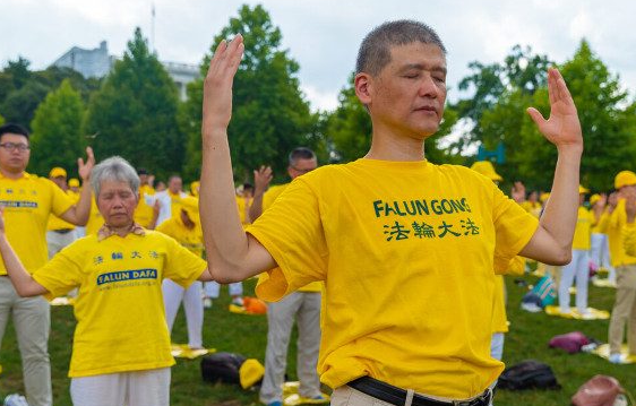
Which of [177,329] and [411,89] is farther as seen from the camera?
[177,329]

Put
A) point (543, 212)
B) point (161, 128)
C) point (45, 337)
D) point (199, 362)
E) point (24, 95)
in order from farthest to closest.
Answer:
point (24, 95)
point (161, 128)
point (199, 362)
point (45, 337)
point (543, 212)

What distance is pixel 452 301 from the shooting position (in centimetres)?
220

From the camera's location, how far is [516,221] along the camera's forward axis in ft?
8.49

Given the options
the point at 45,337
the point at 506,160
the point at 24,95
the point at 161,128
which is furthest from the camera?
the point at 24,95

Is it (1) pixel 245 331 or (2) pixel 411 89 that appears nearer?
(2) pixel 411 89

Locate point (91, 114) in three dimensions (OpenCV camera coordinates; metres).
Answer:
(-14.55, -5.66, 43.53)

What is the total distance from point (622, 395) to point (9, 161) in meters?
6.80

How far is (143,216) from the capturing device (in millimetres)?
11939

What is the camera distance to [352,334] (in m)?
2.21

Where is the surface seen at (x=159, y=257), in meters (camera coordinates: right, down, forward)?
(-1.08, 0.37, 4.60)

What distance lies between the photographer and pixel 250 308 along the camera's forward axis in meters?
12.5

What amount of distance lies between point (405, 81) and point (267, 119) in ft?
122

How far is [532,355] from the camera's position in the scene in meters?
10.1

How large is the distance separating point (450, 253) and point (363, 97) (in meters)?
0.63

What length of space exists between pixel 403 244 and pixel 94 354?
284 centimetres

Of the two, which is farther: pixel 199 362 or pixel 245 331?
pixel 245 331

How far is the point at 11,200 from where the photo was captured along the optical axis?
6.22 metres

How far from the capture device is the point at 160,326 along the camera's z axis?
179 inches

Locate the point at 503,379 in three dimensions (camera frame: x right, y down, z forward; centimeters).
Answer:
(222, 212, 820)

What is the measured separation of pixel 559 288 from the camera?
527 inches

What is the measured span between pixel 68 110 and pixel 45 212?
46.8 metres

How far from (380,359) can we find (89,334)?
9.16 feet
